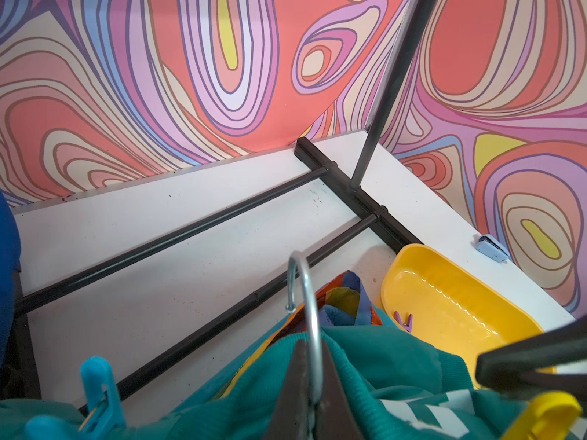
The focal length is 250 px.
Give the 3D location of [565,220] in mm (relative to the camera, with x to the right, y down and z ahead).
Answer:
(542, 1, 454)

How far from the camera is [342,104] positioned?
0.69 metres

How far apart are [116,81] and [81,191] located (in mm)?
211

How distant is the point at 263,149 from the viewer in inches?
25.91

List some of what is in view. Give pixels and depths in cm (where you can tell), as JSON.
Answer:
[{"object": "blue clothespin", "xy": [101, 388]}, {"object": "purple clothespin", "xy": [409, 326]}, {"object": "yellow tray", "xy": [451, 296], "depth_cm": 42.4}]

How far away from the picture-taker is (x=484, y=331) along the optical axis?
1.305ft

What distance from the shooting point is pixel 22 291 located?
36.0 centimetres

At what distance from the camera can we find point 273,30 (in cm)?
48.7

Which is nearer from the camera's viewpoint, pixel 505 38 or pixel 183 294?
pixel 183 294

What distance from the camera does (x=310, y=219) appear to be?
1.672 feet

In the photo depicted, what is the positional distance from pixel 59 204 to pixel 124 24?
0.994ft

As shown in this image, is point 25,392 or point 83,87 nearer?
point 25,392

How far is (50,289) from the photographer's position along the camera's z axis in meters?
0.34

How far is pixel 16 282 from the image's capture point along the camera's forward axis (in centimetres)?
35.4

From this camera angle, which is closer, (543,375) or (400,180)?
(543,375)

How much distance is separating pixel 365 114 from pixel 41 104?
732 millimetres

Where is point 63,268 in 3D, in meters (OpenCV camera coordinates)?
(-0.339, 0.067, 0.387)

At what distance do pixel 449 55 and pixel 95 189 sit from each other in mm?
820
